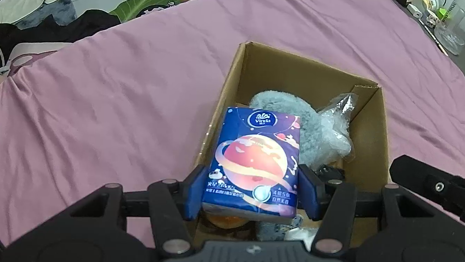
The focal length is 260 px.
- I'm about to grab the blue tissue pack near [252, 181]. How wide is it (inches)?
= 1.8
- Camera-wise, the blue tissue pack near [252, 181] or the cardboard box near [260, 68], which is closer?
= blue tissue pack
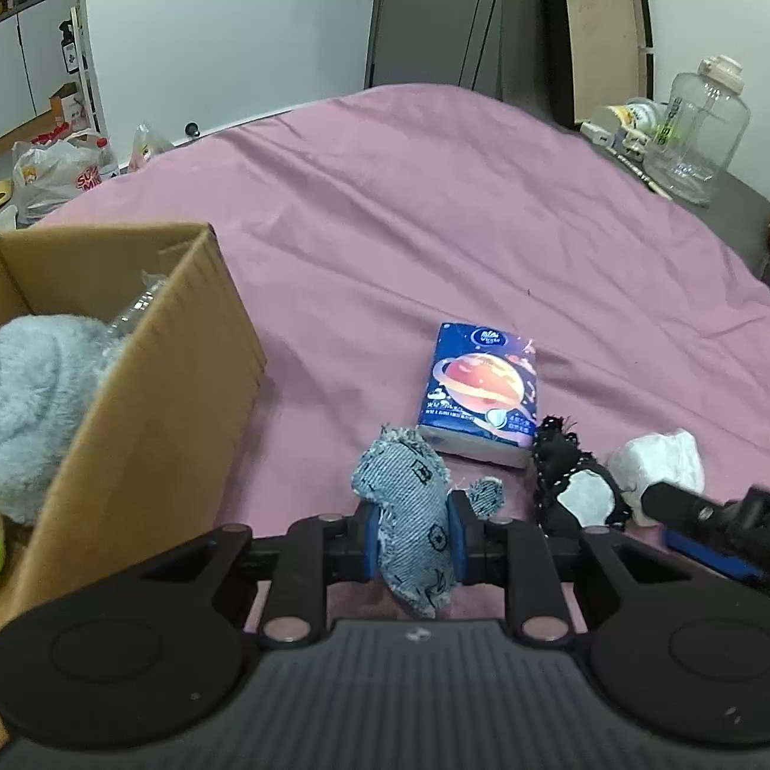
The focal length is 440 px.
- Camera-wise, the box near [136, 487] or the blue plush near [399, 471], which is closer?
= box
